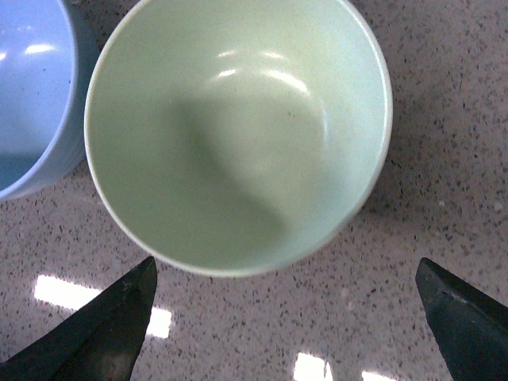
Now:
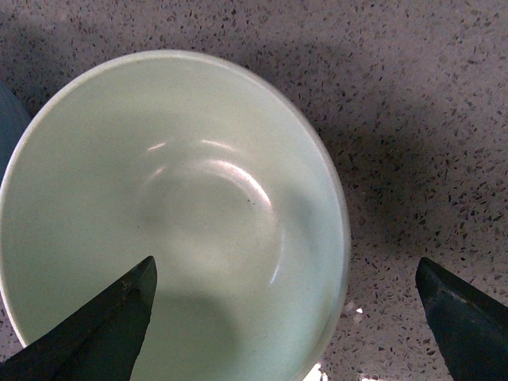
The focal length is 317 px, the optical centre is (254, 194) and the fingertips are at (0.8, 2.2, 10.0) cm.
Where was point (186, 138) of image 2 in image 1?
[256, 51]
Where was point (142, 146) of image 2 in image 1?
[212, 50]
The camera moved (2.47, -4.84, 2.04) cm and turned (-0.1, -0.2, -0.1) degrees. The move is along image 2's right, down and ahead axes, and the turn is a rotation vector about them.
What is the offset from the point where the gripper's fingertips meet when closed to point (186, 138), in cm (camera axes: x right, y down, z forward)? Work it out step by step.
Same point in image 1: (256, 51)
Lens distortion: small
Corrected for the turn = (256, 51) rotated by (0.1, 0.2, 0.1) degrees = (257, 50)
Parallax in y = 50 - 138 = -88 px
Pixels from centre = 50 - 194 = -144 px
Depth = (focal length * move down - pixels from centre * move ahead) / parallax = (317 * (-4.84) - (-144) * 2.04) / (-88) = (-1534.28 - (-293.76)) / (-88) = -1240.52 / (-88) = 14.1 cm
Right of the camera = (x - centre x) * depth / focal length = (186 - 254) * 14.1 / 317 = -3.0 cm
Down from the camera = (y - centre y) * depth / focal length = (138 - 194) * 14.1 / 317 = -2.5 cm
From the fingertips = (right, down, depth) - fingertips = (-3.0, -2.5, 14.1) - (0.8, 2.2, 10.0) = (-3.8, -4.7, 4.1) cm
Between the fingers? no
